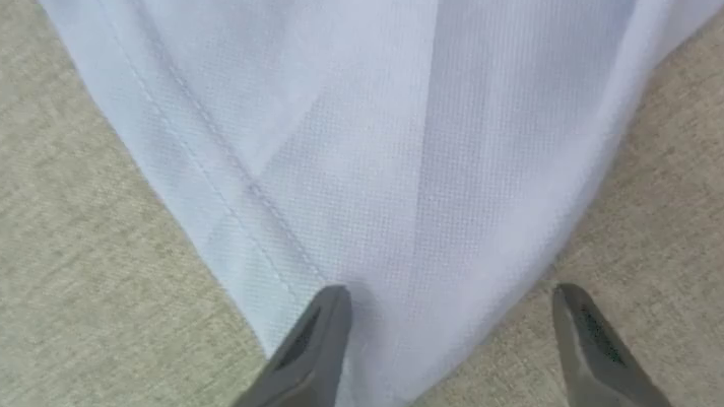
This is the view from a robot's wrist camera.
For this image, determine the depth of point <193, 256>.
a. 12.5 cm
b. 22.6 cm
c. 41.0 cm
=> a.
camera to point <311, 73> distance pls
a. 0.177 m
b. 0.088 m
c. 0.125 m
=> c.
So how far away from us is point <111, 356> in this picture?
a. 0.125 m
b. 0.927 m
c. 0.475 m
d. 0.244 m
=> a.
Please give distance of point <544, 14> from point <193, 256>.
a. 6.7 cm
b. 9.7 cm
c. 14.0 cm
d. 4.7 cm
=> b.
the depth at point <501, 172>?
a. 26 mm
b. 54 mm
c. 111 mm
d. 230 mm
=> c.
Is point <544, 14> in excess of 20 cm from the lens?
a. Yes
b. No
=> b.
